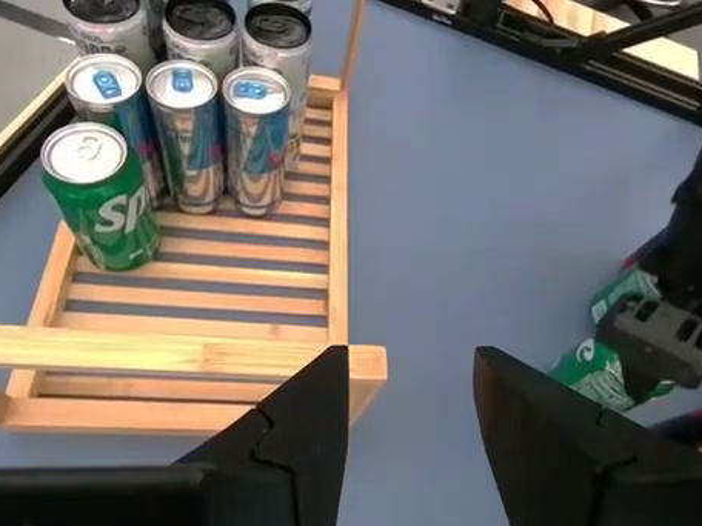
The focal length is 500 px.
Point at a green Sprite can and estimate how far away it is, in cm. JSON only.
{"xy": [100, 193], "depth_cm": 34.1}
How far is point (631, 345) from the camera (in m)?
0.311
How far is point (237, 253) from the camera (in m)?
0.468
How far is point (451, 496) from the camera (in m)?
0.409
